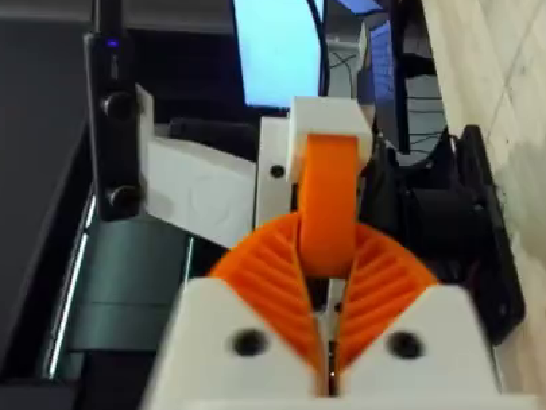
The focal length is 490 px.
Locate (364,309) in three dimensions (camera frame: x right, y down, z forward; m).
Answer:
(0.023, 0.027, 0.124)

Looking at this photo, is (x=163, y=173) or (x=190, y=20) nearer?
(x=163, y=173)

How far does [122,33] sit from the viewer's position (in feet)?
1.006

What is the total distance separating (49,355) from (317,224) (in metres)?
2.926

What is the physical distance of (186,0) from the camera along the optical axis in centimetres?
365.8

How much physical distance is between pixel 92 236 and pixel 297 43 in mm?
2153

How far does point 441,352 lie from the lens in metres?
0.108

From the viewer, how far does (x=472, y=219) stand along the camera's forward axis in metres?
0.399

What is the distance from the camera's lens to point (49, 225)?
9.157 ft

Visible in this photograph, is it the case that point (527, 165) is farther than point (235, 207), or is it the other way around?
point (527, 165)

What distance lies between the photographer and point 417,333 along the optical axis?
0.113m

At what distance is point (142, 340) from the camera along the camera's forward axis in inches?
122.61

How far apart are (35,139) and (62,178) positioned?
0.386 meters

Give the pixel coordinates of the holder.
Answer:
(328, 119)

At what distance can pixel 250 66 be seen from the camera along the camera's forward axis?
2.162 meters

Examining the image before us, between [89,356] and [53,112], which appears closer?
[89,356]

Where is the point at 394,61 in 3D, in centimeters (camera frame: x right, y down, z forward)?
(22.7, -26.8, 90.9)

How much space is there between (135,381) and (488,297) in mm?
1738
